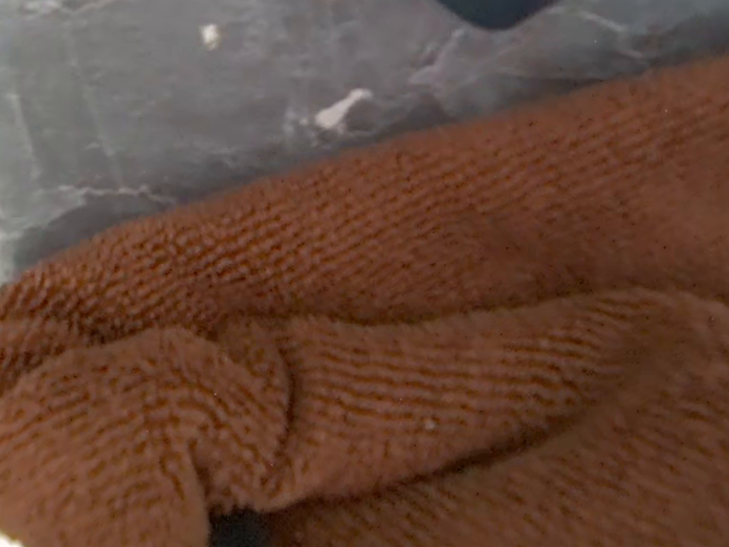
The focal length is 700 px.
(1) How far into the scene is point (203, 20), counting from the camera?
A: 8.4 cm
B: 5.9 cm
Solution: A: 8.4 cm
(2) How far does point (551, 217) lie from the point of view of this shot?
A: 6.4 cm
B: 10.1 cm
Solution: B: 10.1 cm
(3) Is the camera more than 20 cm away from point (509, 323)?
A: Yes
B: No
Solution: B: No
